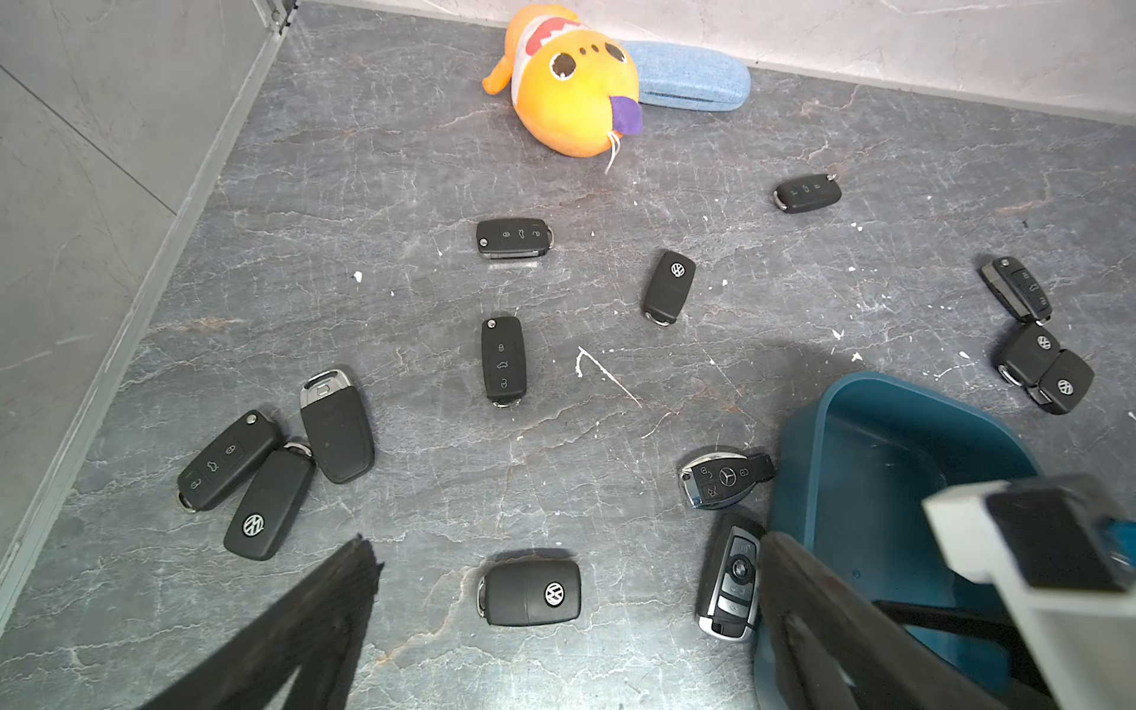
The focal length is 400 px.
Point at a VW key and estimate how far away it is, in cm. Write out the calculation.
Location: (530, 592)
Opposite edges: (477, 593), (580, 593)
Size in pixels = 580 − 477 = 103 px
Real size ≈ 6.9 cm
Distance from the camera = focal length × real size ÷ size in pixels = 400 × 6.9 ÷ 103 = 26.8 cm
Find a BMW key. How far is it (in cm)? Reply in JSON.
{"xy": [732, 577], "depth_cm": 27.4}
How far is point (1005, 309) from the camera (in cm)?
39.8
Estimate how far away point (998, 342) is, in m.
0.383
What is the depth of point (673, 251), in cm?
38.6
